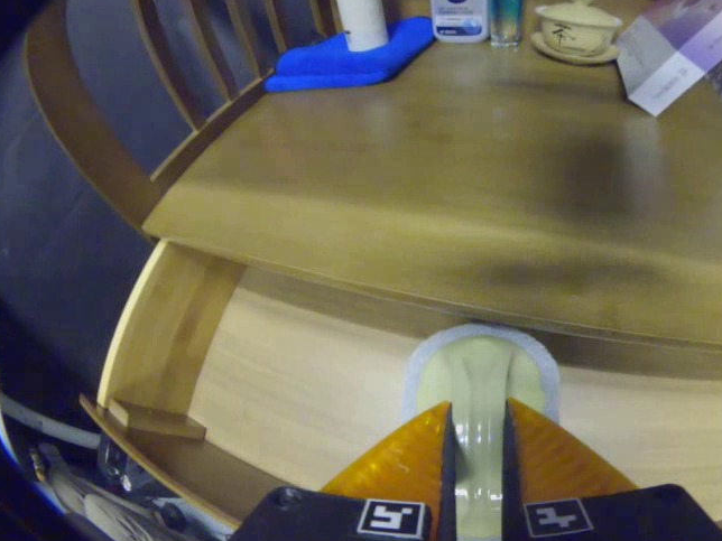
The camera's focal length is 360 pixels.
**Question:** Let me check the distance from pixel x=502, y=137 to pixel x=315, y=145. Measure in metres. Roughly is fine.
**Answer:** 0.13

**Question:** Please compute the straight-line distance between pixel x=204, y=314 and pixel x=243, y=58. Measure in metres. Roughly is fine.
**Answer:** 0.28

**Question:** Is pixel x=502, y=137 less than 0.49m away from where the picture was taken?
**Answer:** Yes

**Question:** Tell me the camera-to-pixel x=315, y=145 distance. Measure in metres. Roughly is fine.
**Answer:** 0.24

